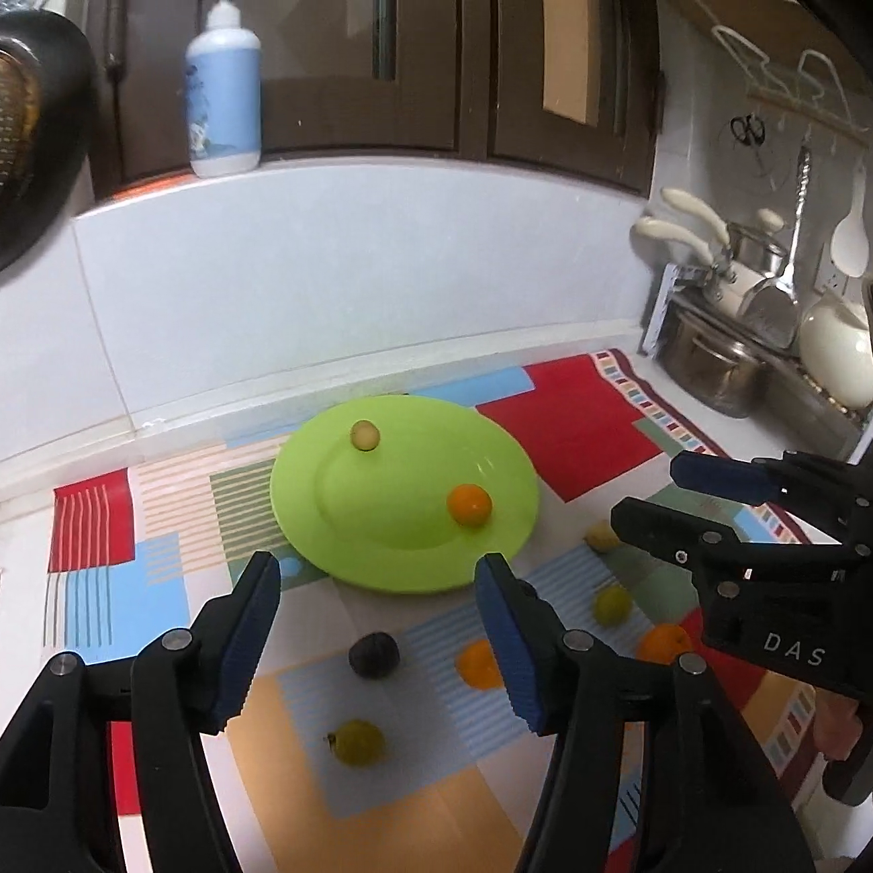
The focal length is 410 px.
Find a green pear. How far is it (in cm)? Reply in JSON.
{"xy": [358, 741], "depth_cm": 17.6}
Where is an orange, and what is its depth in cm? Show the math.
Position in the image: (469, 504)
Opposite edges: (457, 486), (484, 526)
Span in the image = sqrt((484 - 457)**2 + (526 - 486)**2) = 48 px
Physical span ~ 3.6 cm
Depth = focal length * physical span / span in the image = 410 * 3.6 / 48 = 30.8 cm
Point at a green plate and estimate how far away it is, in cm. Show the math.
Position in the image: (354, 537)
Opposite edges: (269, 494), (540, 494)
Span in the image = 540 - 269 = 271 px
Physical span ~ 21.4 cm
Depth = focal length * physical span / span in the image = 410 * 21.4 / 271 = 32.4 cm
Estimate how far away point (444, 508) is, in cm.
32.1
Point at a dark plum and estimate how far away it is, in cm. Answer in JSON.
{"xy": [375, 653], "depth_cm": 21.4}
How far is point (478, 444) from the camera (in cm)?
36.8
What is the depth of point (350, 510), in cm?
31.9
